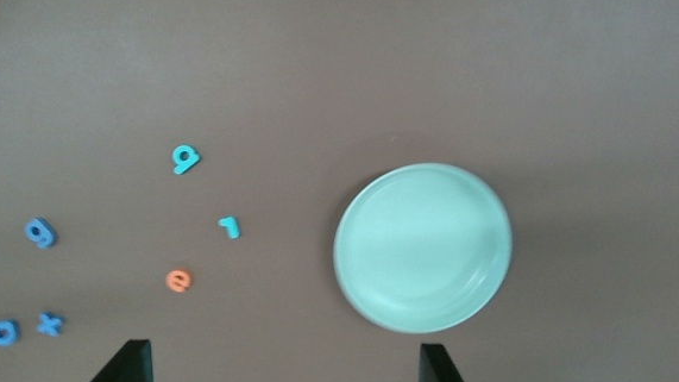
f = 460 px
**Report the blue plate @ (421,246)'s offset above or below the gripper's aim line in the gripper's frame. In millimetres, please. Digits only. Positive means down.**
+54

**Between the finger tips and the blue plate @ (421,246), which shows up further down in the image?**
the finger tips

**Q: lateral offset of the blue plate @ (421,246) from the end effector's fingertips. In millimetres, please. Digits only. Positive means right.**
+132

